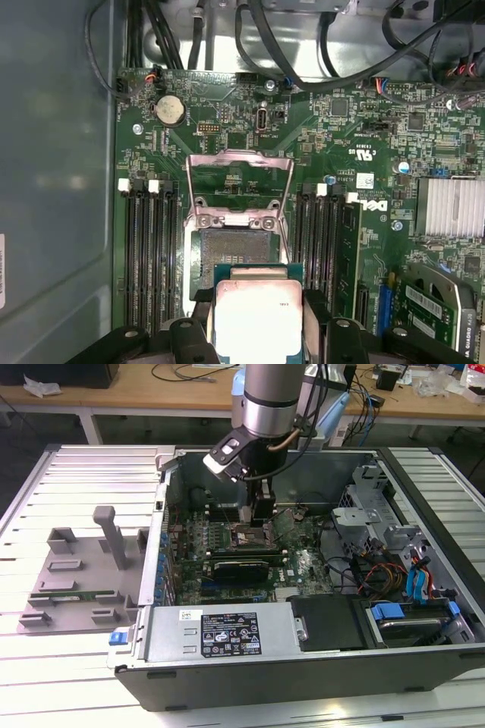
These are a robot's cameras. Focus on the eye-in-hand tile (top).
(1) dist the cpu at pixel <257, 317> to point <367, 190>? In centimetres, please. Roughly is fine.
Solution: 13
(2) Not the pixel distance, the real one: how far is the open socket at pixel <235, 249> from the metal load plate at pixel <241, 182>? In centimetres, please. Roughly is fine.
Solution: 5
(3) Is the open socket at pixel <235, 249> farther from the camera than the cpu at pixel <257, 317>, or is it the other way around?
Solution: open socket
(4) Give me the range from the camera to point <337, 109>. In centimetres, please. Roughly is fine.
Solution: 22
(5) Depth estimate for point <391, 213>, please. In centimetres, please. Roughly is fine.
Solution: 23
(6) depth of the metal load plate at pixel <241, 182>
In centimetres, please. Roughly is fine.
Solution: 22
